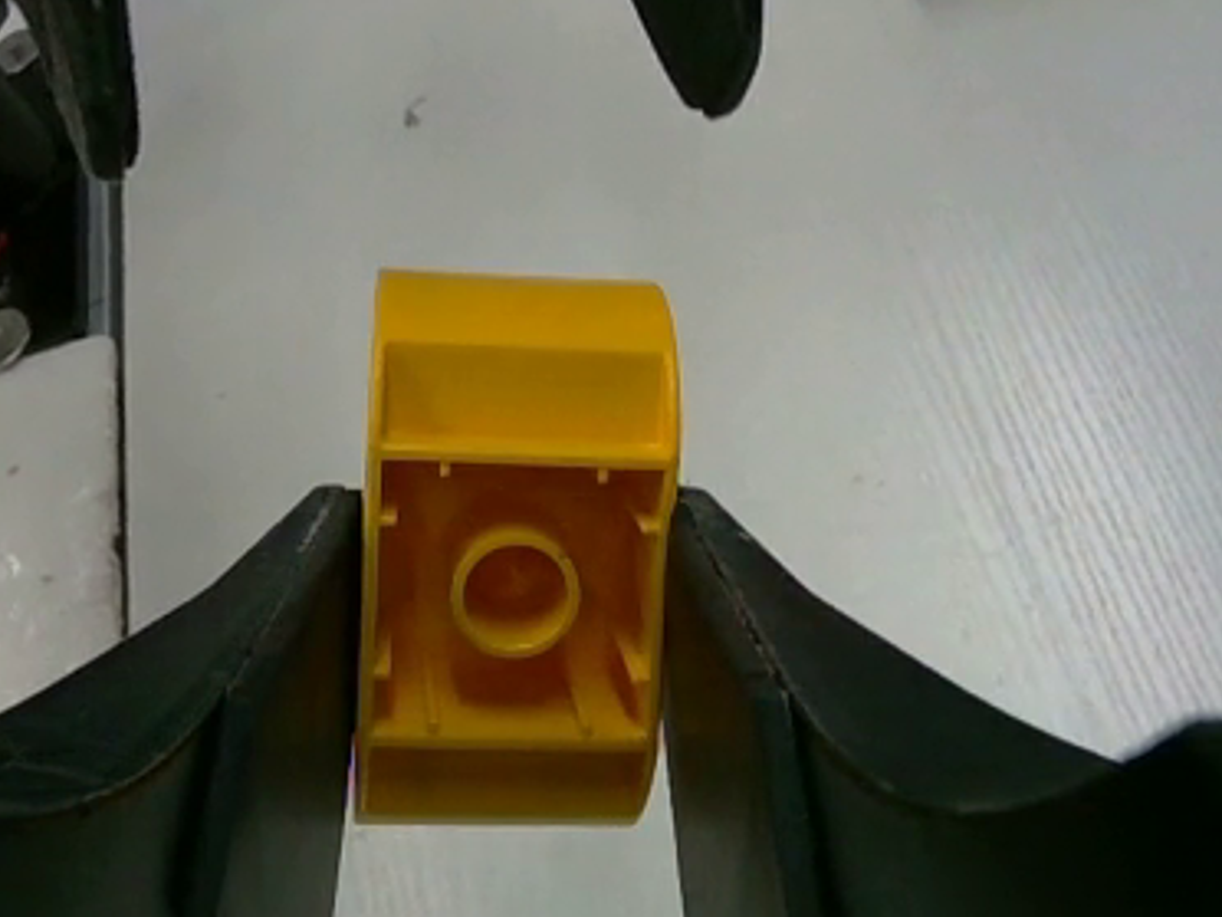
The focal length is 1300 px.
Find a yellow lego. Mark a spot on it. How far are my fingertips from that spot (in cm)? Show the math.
Where the fingertips would meet: at (508, 515), depth ≈ 14.9 cm
Yellow lego: at (523, 422), depth ≈ 13.0 cm
Forward = object depth - fingertip depth = 13.0 - 14.9 = -1.9 cm
Right of the fingertips ≈ 0.2 cm
Down from the fingertips ≈ -1.2 cm
Distance = √(forward² + right² + down²) = √((-1.9)² + 0.2² + (-1.2)²) = 2.3 cm
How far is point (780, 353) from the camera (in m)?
0.450
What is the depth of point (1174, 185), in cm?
44.1
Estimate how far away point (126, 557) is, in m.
0.484
